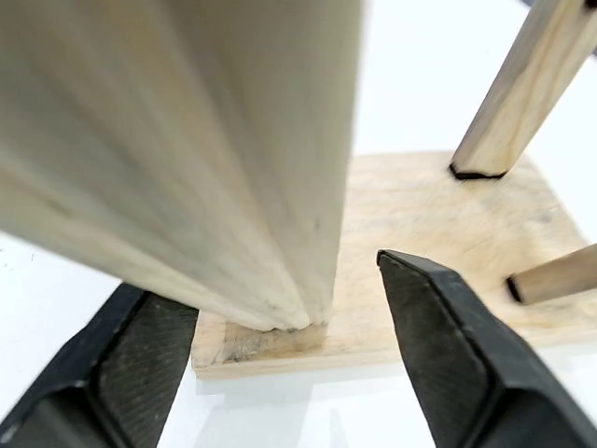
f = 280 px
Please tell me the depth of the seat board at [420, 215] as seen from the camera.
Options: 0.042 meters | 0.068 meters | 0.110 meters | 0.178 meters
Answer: 0.178 meters
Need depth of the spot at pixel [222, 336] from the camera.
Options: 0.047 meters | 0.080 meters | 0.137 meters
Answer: 0.137 meters
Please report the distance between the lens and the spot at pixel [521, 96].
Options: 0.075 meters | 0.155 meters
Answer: 0.155 meters
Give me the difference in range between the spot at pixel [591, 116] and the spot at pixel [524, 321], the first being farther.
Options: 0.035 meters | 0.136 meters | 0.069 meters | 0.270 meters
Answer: 0.136 meters
